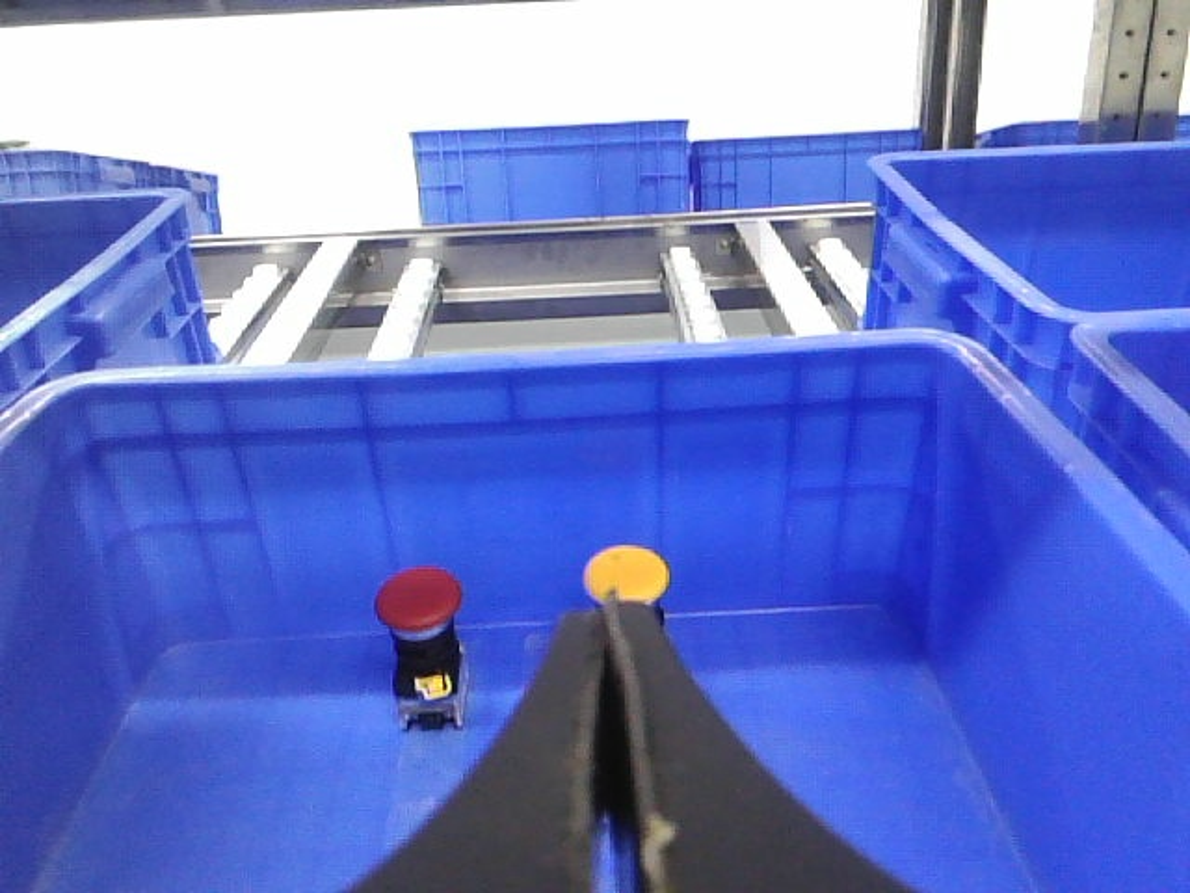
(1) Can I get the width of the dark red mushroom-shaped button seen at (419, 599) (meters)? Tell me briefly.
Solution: Just about 0.038 m.
